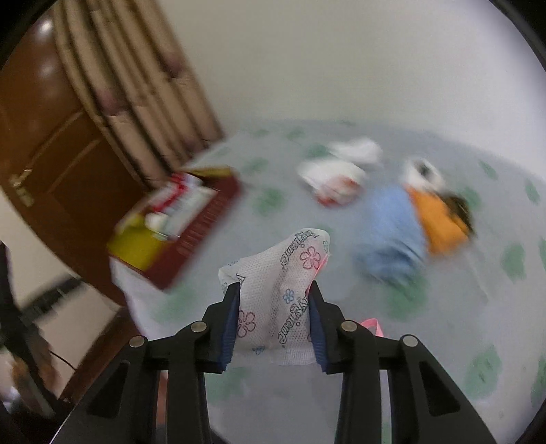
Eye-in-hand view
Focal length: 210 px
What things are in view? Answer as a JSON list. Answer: ["white item with flower print", "black gripper", "dark red and yellow box with items inside", "blue item", "orange item", "red and white item", "pale surface with green pattern"]
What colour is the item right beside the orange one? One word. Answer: Blue
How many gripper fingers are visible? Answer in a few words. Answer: Two fingers
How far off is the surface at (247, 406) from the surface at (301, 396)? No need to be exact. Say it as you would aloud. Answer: five centimetres
